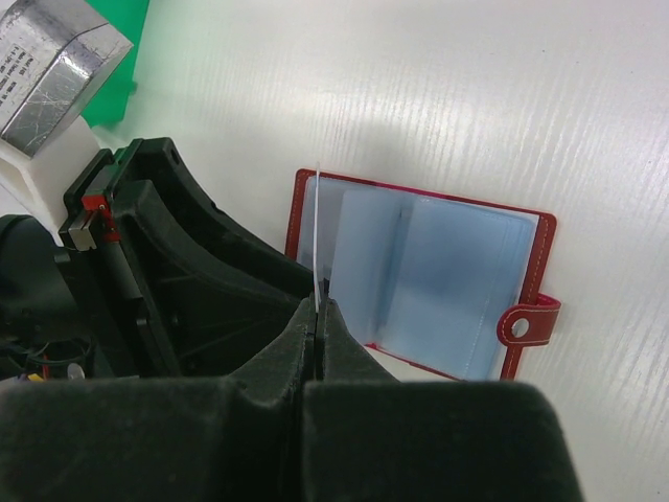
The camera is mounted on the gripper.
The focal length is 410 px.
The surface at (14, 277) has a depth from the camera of 160 mm.
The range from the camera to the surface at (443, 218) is 228 mm.
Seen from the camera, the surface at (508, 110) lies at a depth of 213 mm.
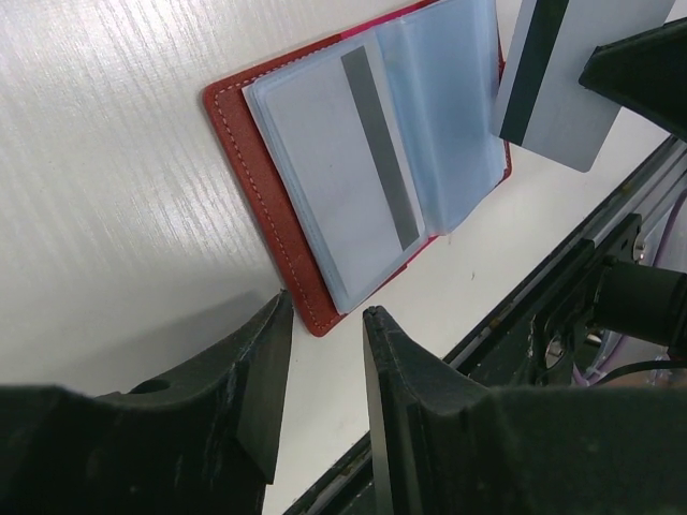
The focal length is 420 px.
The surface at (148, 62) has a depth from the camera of 116 mm.
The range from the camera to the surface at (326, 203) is 159 mm.
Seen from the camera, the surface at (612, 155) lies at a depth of 353 mm.
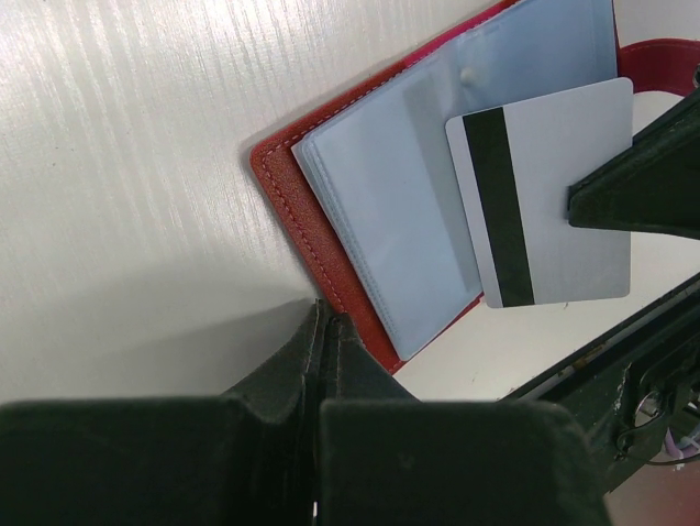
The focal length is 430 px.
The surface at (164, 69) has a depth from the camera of 108 mm.
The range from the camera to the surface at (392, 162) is 138 mm.
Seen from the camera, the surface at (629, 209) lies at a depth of 136 mm.
